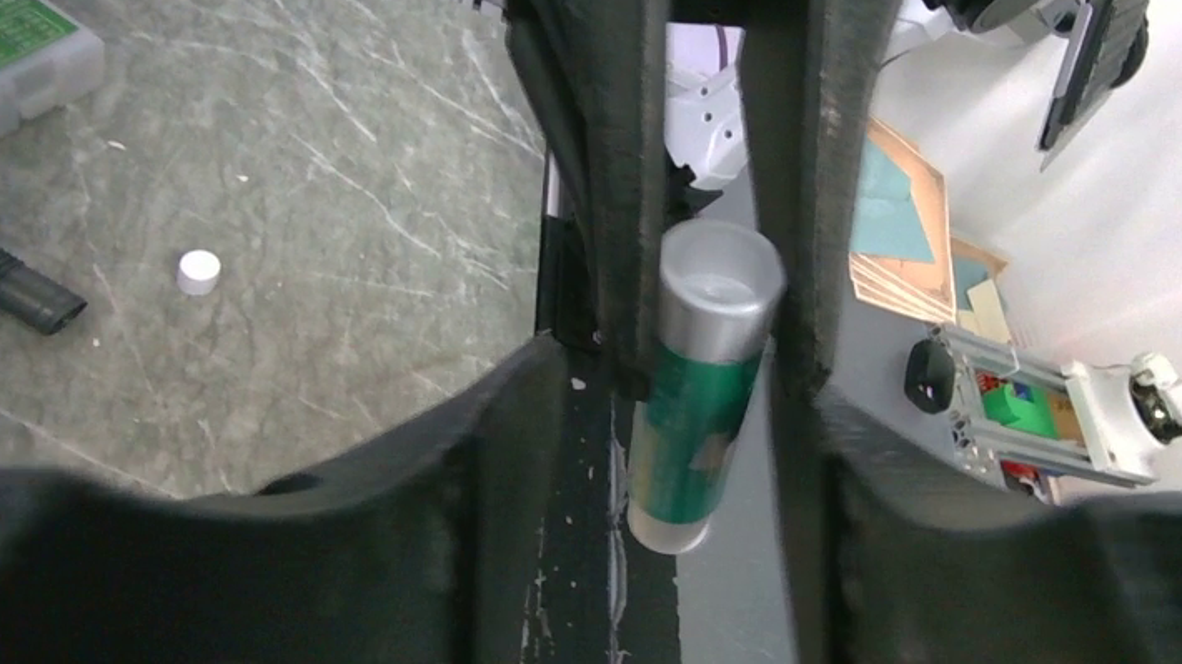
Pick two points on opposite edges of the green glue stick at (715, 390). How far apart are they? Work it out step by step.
Real size ≈ 1.6 cm
Opposite edges: (651, 380), (751, 396)
Size in the image = √((751 - 651)² + (396 - 380)²) = 101 px
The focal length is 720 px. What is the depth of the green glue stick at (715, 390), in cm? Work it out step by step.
Distance = focal length · real size / size in the image = 720 · 1.6 / 101 = 11.4 cm
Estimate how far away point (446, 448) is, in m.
0.088
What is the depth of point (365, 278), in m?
0.489
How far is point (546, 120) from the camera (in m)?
0.126
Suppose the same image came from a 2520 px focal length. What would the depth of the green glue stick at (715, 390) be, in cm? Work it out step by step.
Distance = focal length · real size / size in the image = 2520 · 1.6 / 101 = 39.9 cm
